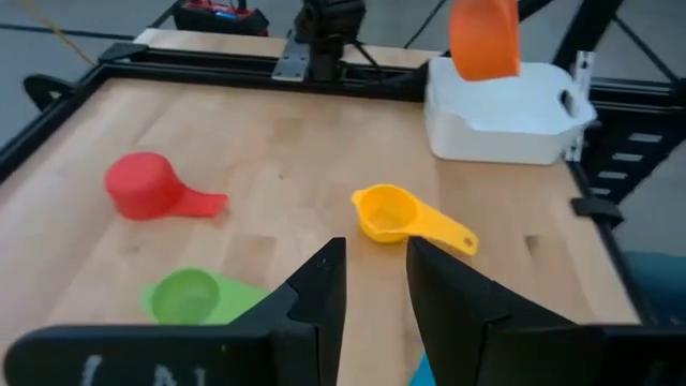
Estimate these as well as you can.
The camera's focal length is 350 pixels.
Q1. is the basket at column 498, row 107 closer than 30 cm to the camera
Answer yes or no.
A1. no

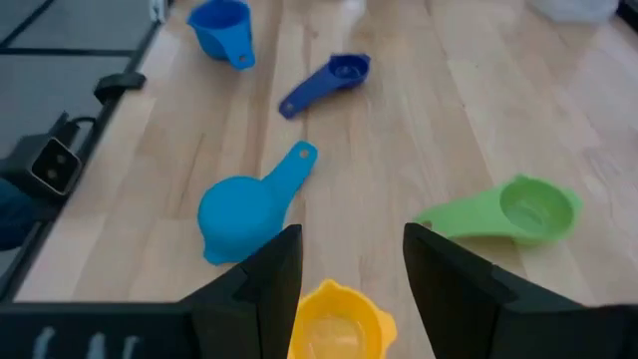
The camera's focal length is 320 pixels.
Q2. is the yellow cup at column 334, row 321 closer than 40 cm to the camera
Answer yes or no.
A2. yes

